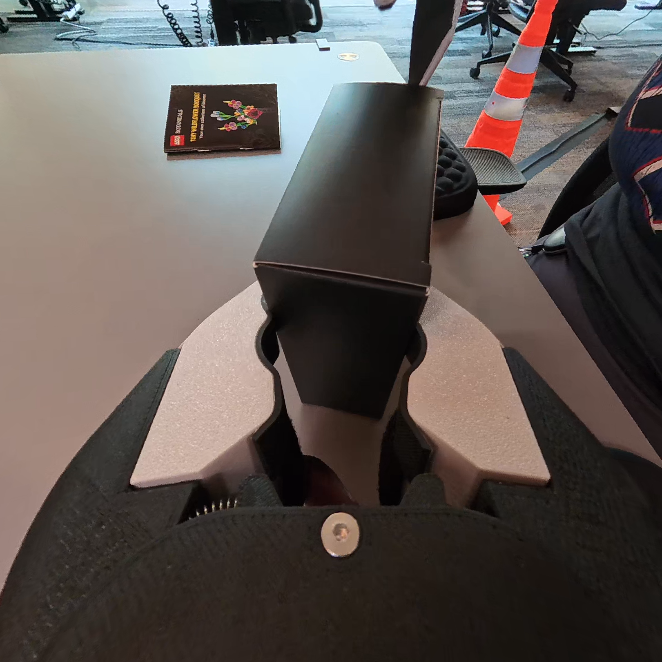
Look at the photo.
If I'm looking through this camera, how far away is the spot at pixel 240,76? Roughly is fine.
18 in

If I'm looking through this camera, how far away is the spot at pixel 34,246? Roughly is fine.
11 in

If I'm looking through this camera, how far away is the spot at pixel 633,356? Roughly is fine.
8 in

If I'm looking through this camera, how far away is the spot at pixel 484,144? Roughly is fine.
42 in

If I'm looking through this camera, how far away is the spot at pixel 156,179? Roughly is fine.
12 in

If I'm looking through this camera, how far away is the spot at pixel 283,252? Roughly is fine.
3 in

